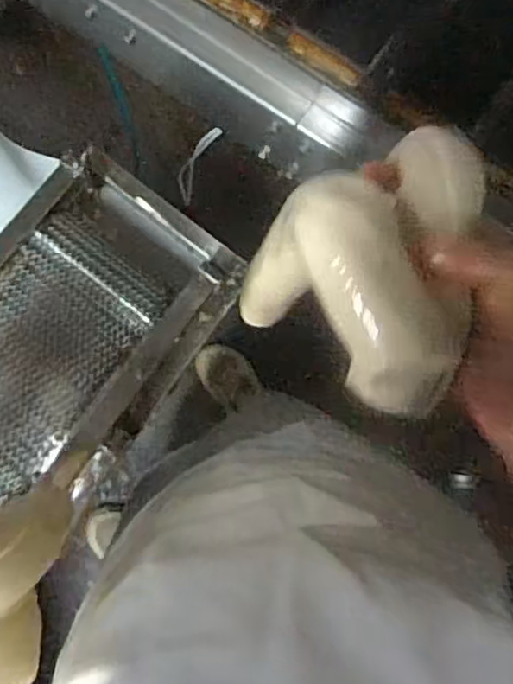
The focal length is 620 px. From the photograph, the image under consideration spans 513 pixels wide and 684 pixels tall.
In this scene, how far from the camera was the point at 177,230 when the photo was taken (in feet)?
2.462

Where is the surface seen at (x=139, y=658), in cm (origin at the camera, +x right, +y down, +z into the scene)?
(-5.5, 13.0, 32.2)

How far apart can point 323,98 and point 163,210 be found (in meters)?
0.255

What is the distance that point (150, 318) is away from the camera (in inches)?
25.25

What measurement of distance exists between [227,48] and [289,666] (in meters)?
0.533

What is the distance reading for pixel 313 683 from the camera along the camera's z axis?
0.277m

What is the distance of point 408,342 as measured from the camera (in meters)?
0.292

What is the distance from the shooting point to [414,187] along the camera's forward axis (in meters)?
0.343

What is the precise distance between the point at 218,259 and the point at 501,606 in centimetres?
51.4

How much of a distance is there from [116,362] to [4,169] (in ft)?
1.041

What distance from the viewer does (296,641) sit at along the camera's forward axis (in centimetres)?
29.9

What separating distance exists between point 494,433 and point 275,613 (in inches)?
5.87

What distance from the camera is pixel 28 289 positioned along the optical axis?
2.058 feet

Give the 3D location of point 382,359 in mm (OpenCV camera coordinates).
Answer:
(53, 2, 294)

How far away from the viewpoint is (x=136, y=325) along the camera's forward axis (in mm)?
639

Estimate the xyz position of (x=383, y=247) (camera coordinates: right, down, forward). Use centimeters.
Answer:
(5.8, -4.8, 29.7)

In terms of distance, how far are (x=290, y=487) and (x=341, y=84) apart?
1.202ft

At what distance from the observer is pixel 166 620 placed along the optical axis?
338mm
